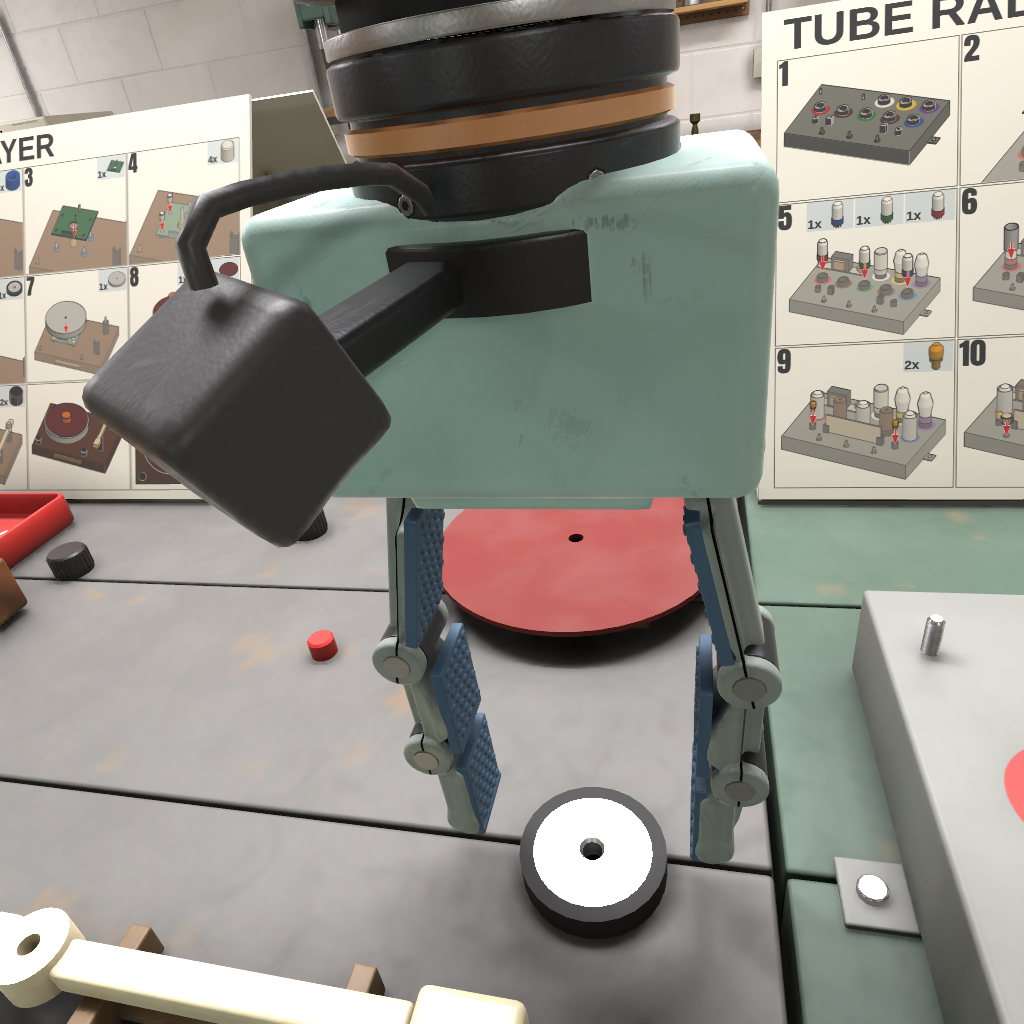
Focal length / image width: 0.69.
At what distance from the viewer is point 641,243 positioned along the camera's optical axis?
4.53 inches

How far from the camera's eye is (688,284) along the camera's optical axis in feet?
0.383

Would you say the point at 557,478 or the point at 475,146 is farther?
the point at 557,478

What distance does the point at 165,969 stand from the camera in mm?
220

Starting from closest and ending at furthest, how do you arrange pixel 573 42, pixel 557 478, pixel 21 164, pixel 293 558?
pixel 573 42, pixel 557 478, pixel 293 558, pixel 21 164

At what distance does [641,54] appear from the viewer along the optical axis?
0.367 ft

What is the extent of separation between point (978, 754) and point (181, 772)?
0.314 m

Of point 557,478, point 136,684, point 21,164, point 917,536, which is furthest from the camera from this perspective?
point 21,164

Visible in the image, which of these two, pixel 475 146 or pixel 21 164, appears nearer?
pixel 475 146

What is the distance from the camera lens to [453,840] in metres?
0.274

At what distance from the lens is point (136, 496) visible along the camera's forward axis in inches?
22.10

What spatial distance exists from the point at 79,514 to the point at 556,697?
437 mm

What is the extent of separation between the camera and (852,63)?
429mm

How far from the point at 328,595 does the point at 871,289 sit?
37.3cm

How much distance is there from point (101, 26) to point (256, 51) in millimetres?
653

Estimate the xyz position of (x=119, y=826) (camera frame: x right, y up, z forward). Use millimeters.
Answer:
(-165, -132, 299)

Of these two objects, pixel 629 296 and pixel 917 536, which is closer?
pixel 629 296

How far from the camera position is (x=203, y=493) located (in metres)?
0.082

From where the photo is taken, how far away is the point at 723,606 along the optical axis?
17.1cm

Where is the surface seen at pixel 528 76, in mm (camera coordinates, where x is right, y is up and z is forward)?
(2, 65, 106)

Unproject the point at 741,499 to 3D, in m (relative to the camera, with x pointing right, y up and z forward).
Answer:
(0.156, 0.008, 0.484)

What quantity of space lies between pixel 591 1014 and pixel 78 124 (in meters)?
0.686

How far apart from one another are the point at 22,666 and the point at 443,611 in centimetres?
31.7
